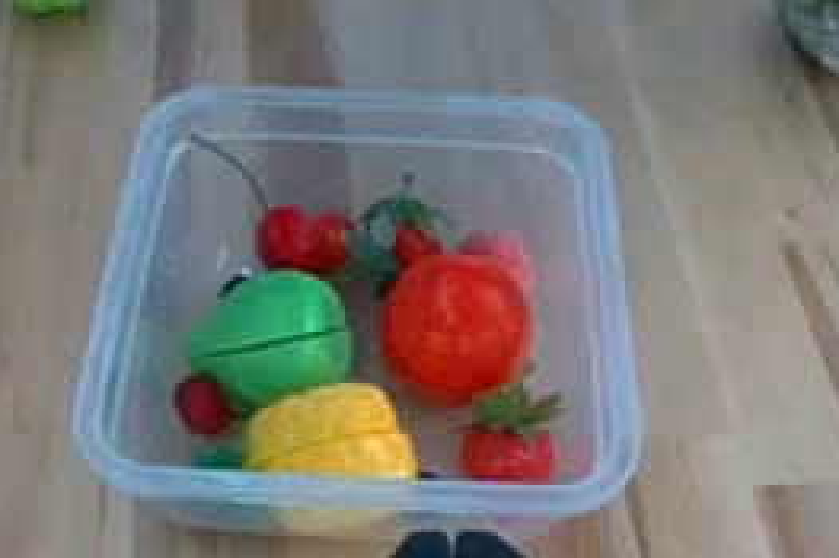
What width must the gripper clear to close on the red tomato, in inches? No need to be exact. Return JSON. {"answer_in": 2}
